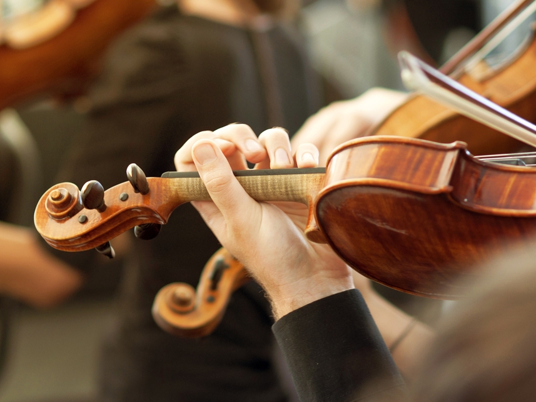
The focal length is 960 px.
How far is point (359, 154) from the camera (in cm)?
75.9
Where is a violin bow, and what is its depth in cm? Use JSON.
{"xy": [479, 107], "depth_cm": 80.4}
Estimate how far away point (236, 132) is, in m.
0.86
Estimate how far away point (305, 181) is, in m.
0.81
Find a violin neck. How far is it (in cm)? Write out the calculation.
Pixel: (254, 184)
Edges: (167, 185), (322, 184)
Span in the image = √((322 − 167)² + (185 − 184)²) = 155 px
Actual span ≈ 13.4 cm
Distance from the camera = focal length × actual span ÷ span in the image = 960 × 13.4 ÷ 155 = 83.0 cm
